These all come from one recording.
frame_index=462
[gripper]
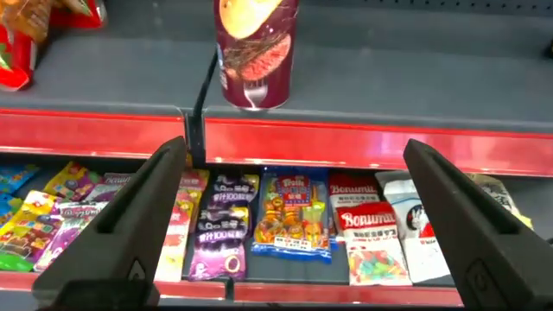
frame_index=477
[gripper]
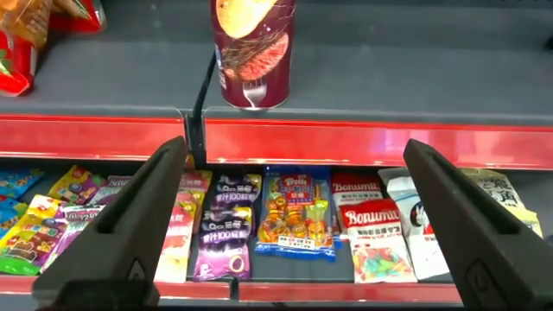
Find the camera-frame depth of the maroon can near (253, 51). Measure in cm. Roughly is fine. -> That's 21 cm.
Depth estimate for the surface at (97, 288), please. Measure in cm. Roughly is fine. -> Looks like 6 cm.
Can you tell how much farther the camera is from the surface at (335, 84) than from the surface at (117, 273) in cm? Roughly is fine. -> Approximately 21 cm.
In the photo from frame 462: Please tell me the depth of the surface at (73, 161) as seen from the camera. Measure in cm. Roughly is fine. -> It's about 72 cm away.
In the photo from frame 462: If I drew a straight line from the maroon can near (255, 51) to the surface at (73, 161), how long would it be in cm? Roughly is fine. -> Looks like 73 cm.
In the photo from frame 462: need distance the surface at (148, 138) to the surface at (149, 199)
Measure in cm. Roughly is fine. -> roughly 18 cm
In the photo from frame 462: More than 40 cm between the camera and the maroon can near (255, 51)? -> nope
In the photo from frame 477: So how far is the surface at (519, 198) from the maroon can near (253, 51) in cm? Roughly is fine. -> It comes to 73 cm.
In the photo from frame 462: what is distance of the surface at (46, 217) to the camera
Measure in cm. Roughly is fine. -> It's roughly 62 cm from the lens.
